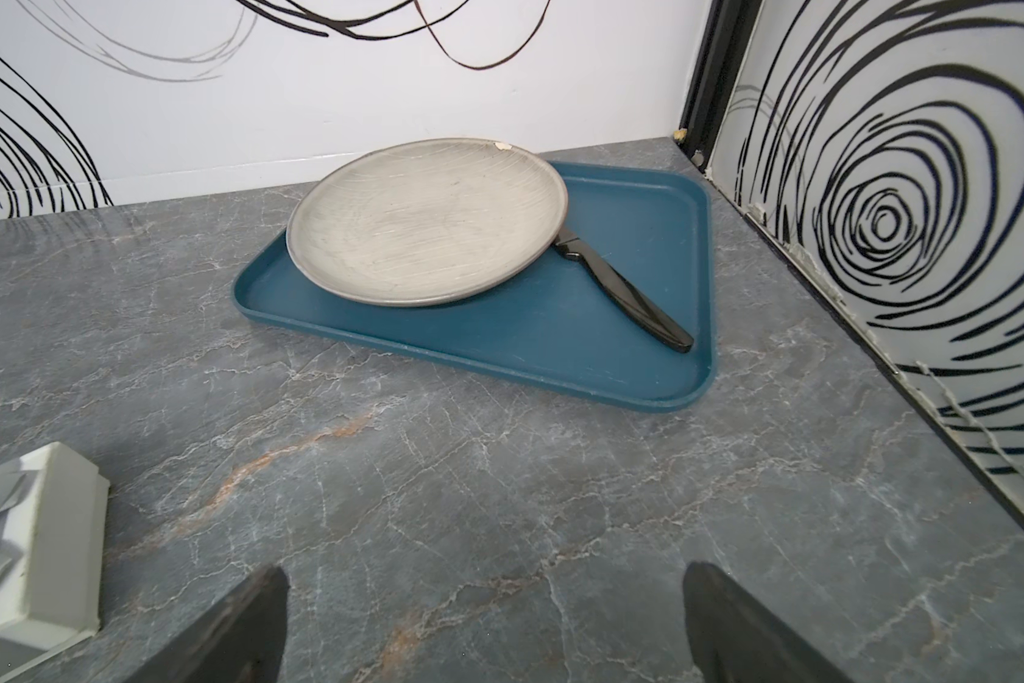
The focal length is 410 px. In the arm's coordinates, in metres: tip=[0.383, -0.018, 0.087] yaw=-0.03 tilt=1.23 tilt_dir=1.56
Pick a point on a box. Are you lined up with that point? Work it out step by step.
Box: pixel (33, 616)
Where the gripper would land if lowered straight down: (499, 656)
Gap right in the picture ~ -0.167 m
Gap up in the picture ~ 0.007 m
Picture right, in the arm's axes = (cos(yaw), sin(yaw)) = (cos(-0.03), sin(-0.03)) = (1.000, -0.030)
Picture up, in the arm's axes = (-sin(yaw), cos(yaw)) = (0.030, 1.000)
Move = gap right * picture right + gap up * picture up = -0.167 * (1.000, -0.030) + 0.007 * (0.030, 1.000) = (-0.167, 0.012) m
Goal = tip + move = (0.383, -0.018) + (-0.167, 0.012) = (0.216, -0.006) m
Distance to move = sqrt((-0.167)**2 + 0.012**2) = 0.167 m
Lined up (within 0.02 m)? 0.167 >= 0.02, so no
